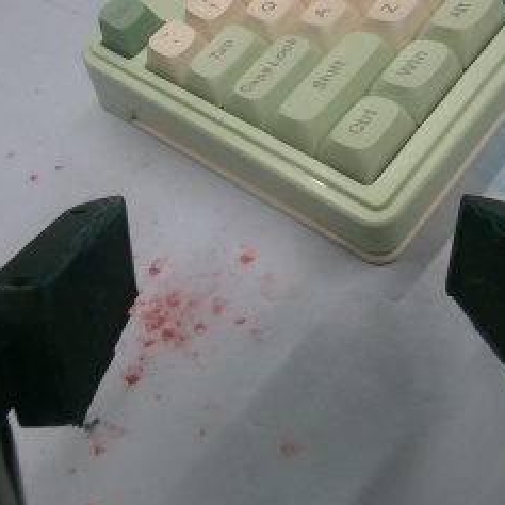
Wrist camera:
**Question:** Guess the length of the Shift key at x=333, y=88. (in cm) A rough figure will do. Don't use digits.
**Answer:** four centimetres

